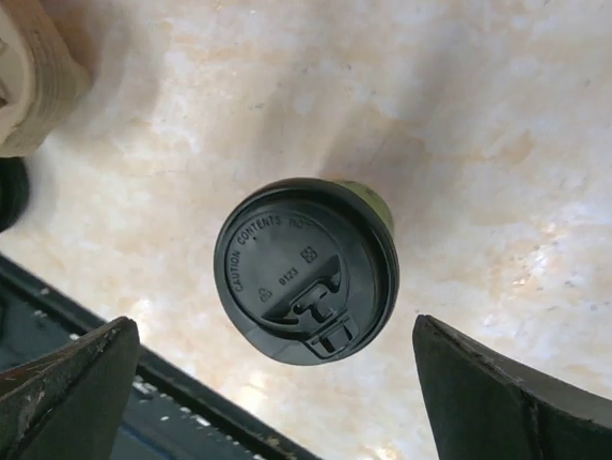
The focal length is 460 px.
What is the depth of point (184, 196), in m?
0.35
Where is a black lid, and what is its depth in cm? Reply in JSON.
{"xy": [304, 246], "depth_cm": 20.5}
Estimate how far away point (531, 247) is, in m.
0.28
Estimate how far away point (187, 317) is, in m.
0.39
